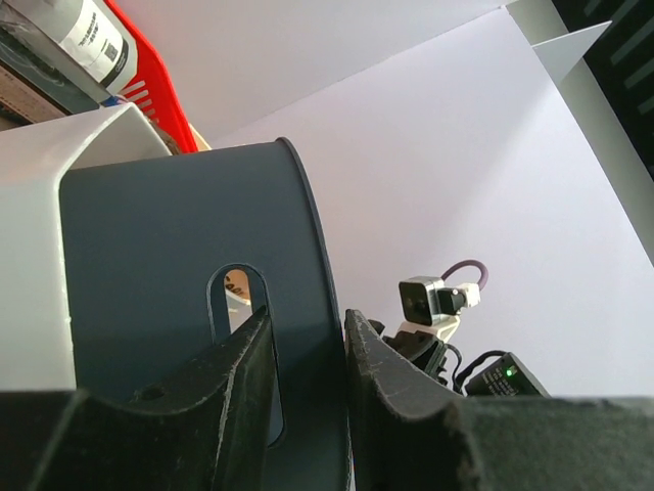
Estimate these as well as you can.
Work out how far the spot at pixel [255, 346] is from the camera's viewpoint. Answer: 10.3 centimetres.
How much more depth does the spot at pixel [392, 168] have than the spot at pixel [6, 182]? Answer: 75.5 centimetres.
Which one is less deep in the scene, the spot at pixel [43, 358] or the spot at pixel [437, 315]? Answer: The spot at pixel [43, 358].
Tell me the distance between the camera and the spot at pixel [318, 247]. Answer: 12.6 centimetres.
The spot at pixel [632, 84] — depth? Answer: 236.2 centimetres.
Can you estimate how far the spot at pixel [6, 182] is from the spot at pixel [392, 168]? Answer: 80.2 centimetres.
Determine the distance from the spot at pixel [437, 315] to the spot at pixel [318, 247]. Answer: 26.3 centimetres.
